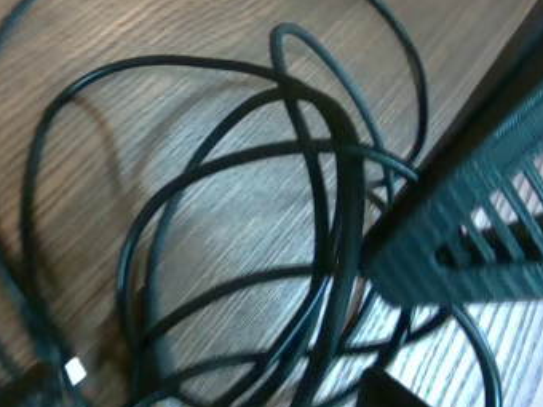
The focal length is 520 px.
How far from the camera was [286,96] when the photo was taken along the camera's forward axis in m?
0.219

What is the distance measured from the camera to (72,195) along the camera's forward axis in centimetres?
16.8

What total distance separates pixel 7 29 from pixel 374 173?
0.165m

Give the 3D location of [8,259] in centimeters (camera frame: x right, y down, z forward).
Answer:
(-8.1, 1.7, 15.2)

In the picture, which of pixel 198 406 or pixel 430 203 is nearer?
pixel 430 203

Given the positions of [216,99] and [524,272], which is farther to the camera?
[216,99]

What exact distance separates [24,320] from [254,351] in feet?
0.267

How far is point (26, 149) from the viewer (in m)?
0.164

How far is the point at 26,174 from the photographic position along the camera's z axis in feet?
0.530

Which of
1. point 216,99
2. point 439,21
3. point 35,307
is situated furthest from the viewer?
point 439,21

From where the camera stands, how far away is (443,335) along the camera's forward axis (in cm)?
24.6

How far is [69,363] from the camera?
0.504ft

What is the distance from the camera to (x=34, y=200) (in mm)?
161

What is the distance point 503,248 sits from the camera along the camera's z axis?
113mm

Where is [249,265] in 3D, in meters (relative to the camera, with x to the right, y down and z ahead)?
(-0.009, 0.024, 0.198)

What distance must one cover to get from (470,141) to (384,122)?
163 millimetres

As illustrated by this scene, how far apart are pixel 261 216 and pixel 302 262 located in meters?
0.026

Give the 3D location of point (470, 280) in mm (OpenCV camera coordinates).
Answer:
(41, 16, 112)

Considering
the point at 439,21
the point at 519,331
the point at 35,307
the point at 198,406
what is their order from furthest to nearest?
the point at 439,21 → the point at 519,331 → the point at 198,406 → the point at 35,307

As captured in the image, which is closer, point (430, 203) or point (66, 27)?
point (430, 203)

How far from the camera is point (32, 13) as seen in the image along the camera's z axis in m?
0.178

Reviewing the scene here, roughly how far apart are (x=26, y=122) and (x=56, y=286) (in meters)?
0.056

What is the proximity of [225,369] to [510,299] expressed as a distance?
0.104 m
